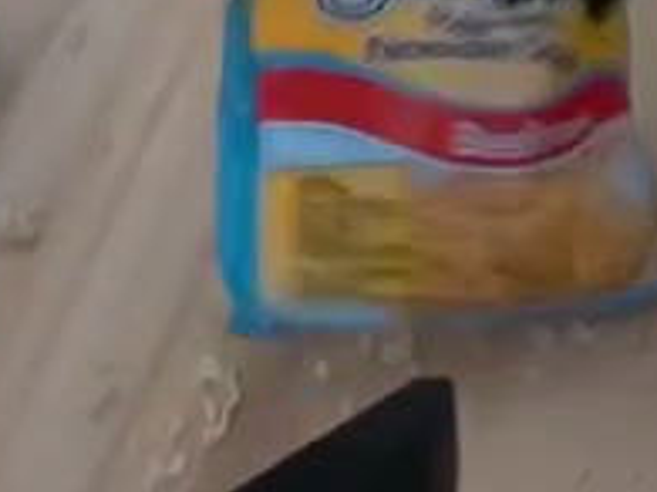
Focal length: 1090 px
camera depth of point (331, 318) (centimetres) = 30.0
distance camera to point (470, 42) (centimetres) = 30.3
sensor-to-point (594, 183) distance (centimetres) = 29.6
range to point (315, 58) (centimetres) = 30.3
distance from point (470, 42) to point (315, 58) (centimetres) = 4.2
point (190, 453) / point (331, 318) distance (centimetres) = 6.2
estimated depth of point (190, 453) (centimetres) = 32.9
